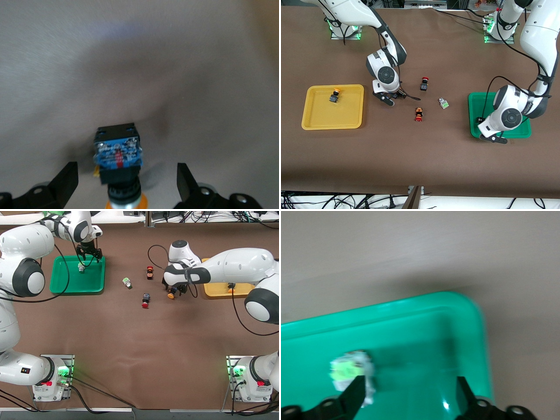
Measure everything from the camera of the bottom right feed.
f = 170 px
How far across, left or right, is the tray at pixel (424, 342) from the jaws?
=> Estimate: 1.4 centimetres to the right.
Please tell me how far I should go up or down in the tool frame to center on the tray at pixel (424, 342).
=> Target offset 2.9 centimetres up.
